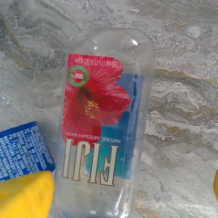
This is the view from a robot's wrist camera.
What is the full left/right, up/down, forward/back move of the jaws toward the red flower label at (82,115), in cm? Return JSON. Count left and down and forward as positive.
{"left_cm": 3.0, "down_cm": -2.4, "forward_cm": 2.7}
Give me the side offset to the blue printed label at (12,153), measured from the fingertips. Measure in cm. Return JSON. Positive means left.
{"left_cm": 7.8}
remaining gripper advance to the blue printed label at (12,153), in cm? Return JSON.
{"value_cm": 2.4}
